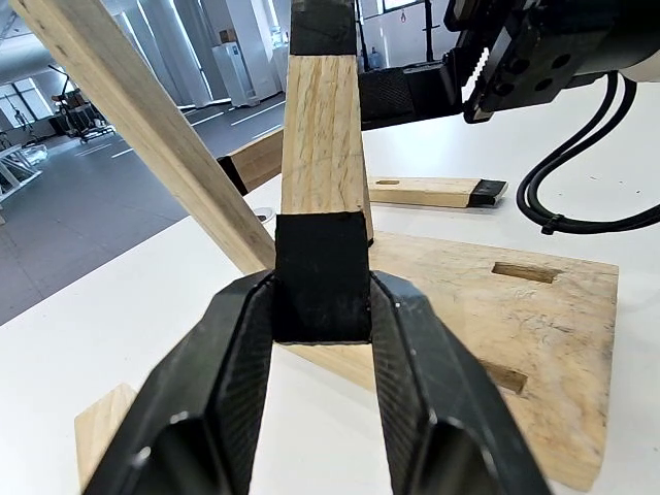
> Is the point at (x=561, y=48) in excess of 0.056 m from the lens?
yes
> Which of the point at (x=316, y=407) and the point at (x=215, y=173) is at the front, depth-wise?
the point at (x=215, y=173)
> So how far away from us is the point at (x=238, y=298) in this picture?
roughly 0.075 m
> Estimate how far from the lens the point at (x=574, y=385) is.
roughly 0.152 m
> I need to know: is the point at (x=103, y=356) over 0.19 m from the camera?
yes
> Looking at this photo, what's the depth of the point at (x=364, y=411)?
roughly 0.190 m
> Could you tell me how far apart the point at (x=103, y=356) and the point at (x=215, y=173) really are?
roughly 0.231 m
